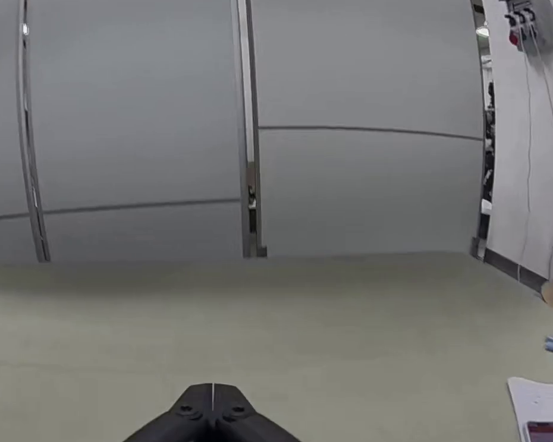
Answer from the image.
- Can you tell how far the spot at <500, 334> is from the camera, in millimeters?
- The spot at <500, 334> sits about 618mm away.
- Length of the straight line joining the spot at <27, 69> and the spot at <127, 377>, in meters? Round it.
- Best guess: 1.50m.
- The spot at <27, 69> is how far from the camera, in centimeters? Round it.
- About 118cm from the camera.
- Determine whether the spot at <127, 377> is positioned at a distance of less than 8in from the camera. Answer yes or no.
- No.
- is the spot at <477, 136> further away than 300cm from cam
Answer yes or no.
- No.
